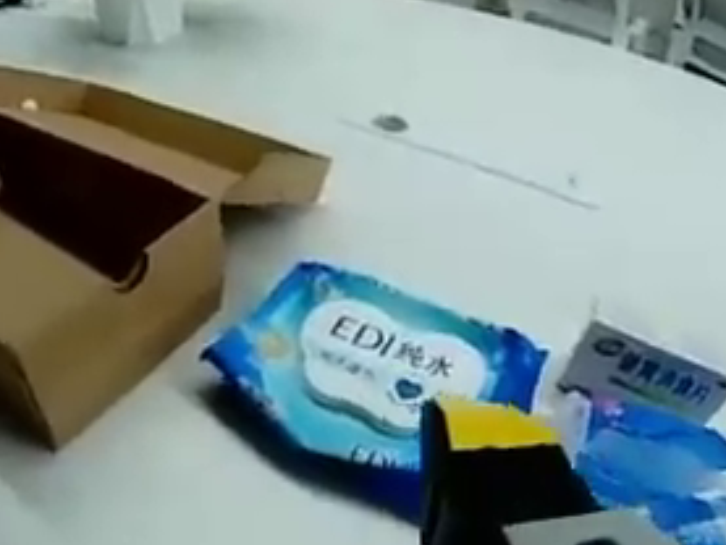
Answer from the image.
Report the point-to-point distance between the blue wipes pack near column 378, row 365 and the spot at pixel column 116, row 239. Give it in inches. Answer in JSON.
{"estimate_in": 8.5}
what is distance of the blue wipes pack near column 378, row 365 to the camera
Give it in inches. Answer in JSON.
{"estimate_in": 12.2}
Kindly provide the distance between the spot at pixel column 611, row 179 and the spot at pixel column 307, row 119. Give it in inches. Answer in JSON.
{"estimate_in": 14.1}
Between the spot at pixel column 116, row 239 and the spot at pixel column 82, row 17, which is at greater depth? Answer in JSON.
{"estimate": "spot at pixel column 82, row 17"}
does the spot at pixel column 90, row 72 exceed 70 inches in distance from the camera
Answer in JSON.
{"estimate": false}
